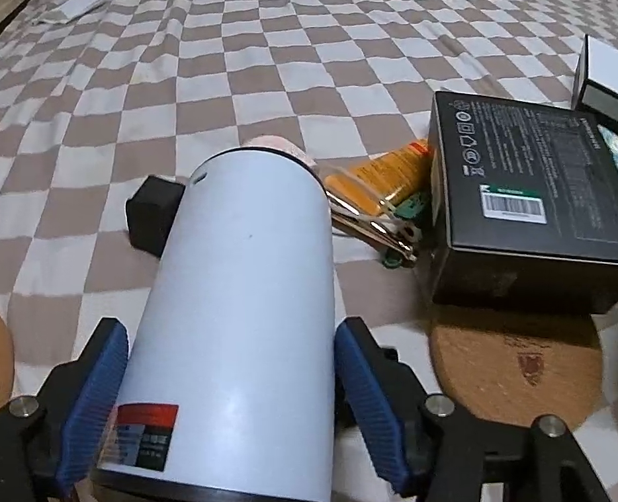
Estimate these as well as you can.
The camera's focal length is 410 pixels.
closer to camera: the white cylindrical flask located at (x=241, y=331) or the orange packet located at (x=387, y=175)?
the white cylindrical flask
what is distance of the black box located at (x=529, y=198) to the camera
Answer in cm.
14.9 cm
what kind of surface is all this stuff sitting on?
A checkered cloth
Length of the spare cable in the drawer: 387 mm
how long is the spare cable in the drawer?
387 mm
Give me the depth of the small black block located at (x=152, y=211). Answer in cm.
17.5 cm
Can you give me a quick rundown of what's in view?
A gripper with blue-padded fingers is around a large white cylinder with a red and black label. To its right are a black box with a barcode sticker, an orange packet and a round cork coaster. A small black block sits to the left of the cylinder.
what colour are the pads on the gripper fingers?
The finger pads are blue.
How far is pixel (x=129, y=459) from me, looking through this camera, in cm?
7.4 cm
